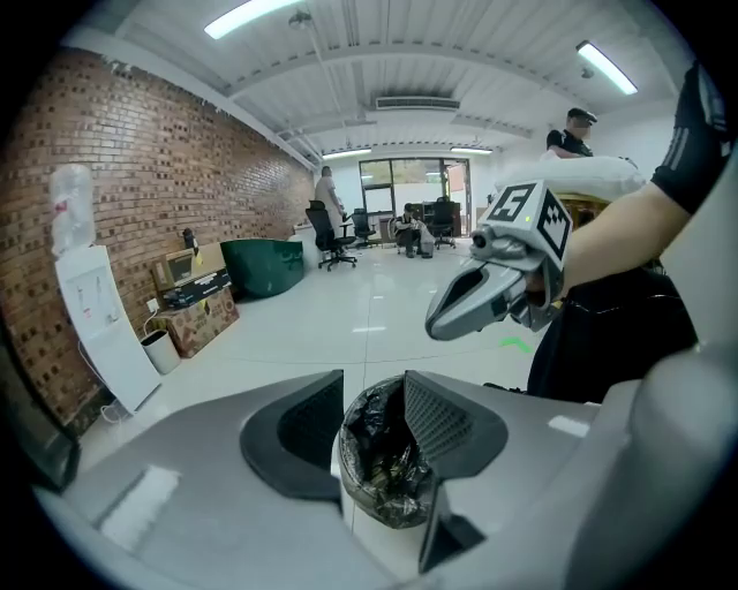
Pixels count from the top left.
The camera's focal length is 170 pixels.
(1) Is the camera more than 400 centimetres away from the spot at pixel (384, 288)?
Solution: no
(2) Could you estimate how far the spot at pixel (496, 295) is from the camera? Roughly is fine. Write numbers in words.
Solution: fourteen centimetres
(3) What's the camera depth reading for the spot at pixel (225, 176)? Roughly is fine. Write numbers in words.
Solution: one hundred fifty centimetres
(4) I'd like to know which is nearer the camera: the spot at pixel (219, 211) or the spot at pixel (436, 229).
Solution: the spot at pixel (219, 211)
